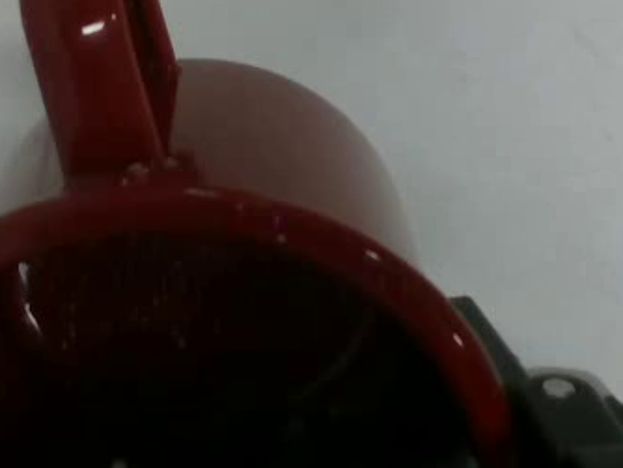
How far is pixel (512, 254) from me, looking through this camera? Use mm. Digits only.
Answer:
271
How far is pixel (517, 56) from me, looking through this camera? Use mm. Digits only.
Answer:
266
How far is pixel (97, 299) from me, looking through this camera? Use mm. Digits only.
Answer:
201
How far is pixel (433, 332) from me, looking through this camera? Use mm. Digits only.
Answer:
139
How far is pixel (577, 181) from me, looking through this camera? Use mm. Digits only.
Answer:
268
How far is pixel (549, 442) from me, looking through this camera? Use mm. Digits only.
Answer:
136
